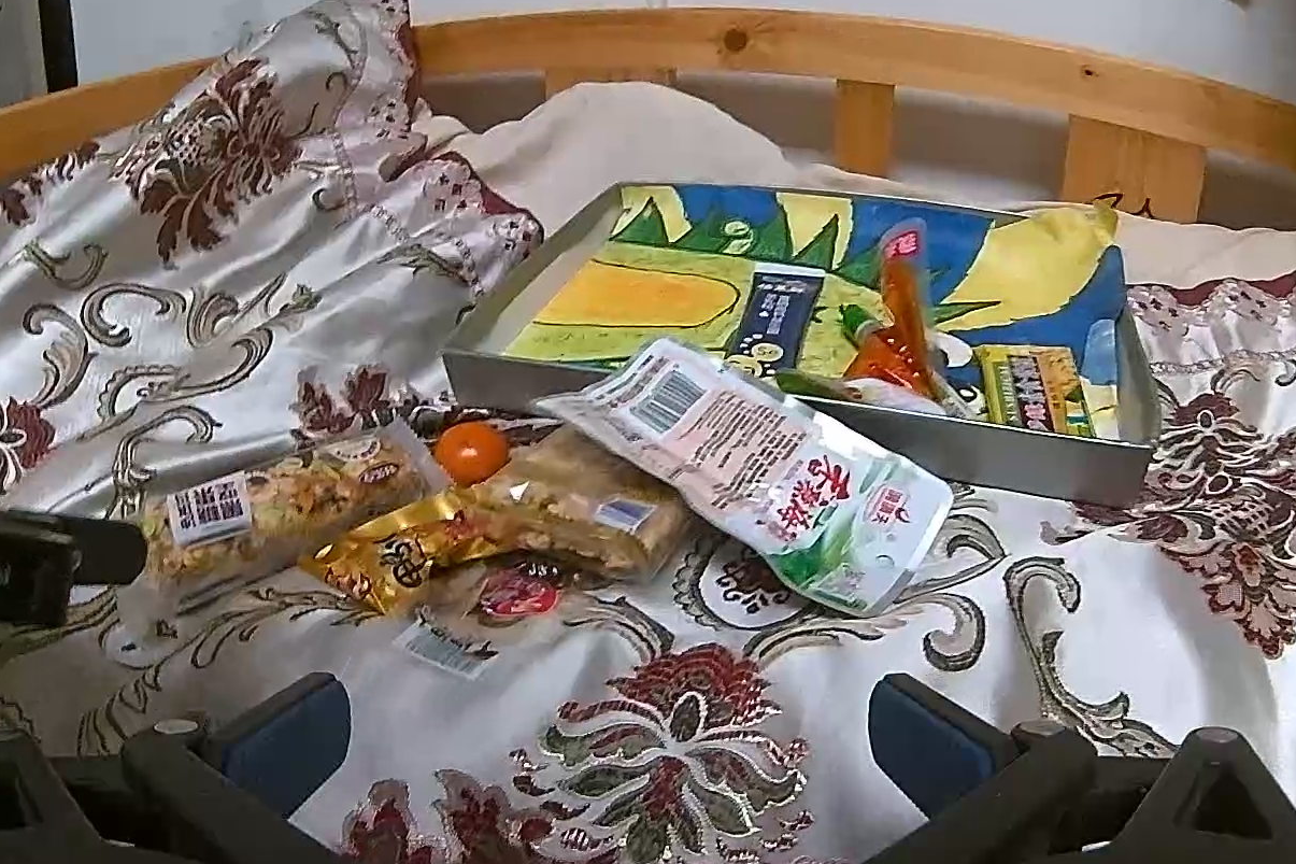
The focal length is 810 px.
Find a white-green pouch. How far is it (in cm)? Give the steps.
Pixel: (771, 486)
Edge pixels: (590, 386), (922, 562)
Size in pixels = √((922 − 590)² + (562 − 386)²) = 376 px
True size ≈ 15.7 cm
Depth = focal length × true size ÷ size in pixels = 810 × 15.7 ÷ 376 = 33.8 cm
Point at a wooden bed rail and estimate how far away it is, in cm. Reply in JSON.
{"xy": [923, 58], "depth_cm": 51.8}
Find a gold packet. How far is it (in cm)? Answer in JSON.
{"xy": [396, 556], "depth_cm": 28.9}
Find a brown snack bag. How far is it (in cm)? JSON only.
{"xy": [588, 515], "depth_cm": 28.1}
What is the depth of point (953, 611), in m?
0.225
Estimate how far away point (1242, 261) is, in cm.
39.6
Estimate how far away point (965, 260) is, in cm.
47.9
